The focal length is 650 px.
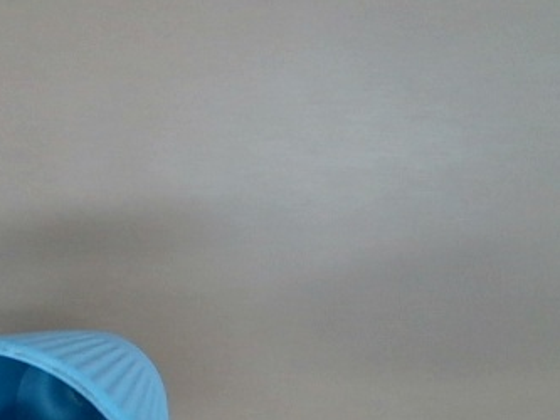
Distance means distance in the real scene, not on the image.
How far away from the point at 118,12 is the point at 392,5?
0.504 ft

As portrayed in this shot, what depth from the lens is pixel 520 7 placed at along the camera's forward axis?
389 millimetres

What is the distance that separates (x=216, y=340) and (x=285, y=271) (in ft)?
0.186

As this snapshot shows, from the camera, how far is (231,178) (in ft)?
1.219

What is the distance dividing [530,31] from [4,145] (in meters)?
0.305

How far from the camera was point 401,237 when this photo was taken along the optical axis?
0.386 m

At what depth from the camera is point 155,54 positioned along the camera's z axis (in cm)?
36.4

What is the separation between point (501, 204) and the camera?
1.287ft

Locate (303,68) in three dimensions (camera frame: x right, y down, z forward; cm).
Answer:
(1.2, -8.0, 37.4)

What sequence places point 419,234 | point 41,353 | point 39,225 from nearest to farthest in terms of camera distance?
point 41,353, point 39,225, point 419,234

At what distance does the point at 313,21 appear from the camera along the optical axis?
374 millimetres

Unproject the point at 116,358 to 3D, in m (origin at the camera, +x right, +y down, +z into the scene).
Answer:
(-0.073, 0.066, 0.282)

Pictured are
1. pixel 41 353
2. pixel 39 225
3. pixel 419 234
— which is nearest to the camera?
pixel 41 353

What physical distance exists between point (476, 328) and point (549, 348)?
0.150 ft

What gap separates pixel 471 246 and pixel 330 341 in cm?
9.9

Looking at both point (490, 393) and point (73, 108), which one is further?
point (490, 393)

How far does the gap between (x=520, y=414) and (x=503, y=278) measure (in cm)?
8.3

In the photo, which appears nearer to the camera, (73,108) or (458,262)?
(73,108)

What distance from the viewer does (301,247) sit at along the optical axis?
1.241 ft

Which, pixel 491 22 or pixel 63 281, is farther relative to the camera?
pixel 491 22

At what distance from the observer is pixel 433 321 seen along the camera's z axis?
390 mm

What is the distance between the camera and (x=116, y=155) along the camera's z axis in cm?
36.3

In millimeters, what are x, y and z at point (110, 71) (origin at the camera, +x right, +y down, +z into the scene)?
(-96, -78, 360)
